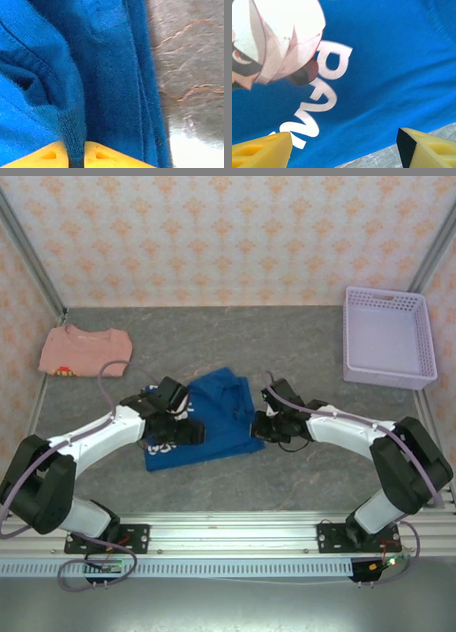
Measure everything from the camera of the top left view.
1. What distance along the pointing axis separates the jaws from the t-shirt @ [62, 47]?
Approximately 35 mm
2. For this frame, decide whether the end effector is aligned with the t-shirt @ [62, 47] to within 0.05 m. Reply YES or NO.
YES
